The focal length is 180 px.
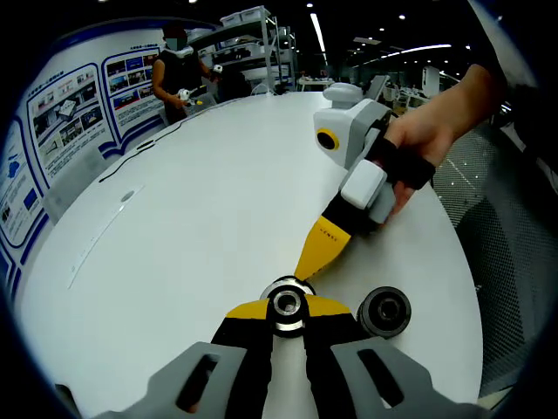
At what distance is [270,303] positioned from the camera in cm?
12.2

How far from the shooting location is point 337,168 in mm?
287

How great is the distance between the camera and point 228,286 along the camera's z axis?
0.509 ft

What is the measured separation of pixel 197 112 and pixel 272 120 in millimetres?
955

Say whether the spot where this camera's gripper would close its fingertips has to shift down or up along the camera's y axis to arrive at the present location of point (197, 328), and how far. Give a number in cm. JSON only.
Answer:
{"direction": "down", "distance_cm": 3.9}

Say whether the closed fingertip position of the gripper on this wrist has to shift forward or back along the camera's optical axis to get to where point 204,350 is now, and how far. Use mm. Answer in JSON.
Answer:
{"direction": "back", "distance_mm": 66}

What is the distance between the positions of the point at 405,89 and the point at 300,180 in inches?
240.90

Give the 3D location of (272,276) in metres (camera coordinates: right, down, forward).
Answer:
(-0.011, 0.055, 0.161)

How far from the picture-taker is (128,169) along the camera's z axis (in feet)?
1.509

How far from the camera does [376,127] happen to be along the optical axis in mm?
134

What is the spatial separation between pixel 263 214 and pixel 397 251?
15.8 centimetres

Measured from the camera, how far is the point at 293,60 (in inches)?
101.42

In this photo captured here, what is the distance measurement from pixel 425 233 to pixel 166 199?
0.386 metres

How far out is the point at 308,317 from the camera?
8.3cm

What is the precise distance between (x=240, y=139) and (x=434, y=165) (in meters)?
0.434

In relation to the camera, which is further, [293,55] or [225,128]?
[293,55]

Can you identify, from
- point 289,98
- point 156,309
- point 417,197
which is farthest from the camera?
point 289,98

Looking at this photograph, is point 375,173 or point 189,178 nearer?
point 375,173

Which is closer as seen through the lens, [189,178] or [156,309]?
[156,309]

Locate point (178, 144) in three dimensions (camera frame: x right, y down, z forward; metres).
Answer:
(-0.361, -0.239, 0.525)

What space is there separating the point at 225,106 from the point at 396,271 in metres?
1.292

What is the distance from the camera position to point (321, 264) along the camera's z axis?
4.90 inches

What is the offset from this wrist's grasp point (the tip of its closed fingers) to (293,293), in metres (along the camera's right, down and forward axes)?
(0.003, 0.000, 0.013)

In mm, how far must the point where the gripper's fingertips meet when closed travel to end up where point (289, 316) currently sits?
13

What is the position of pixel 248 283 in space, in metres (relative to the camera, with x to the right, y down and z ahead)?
(-0.032, 0.062, 0.157)

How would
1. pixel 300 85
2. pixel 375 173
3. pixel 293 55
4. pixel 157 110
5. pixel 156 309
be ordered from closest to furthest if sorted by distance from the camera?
pixel 375 173
pixel 156 309
pixel 157 110
pixel 293 55
pixel 300 85

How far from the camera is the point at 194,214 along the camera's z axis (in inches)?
9.31
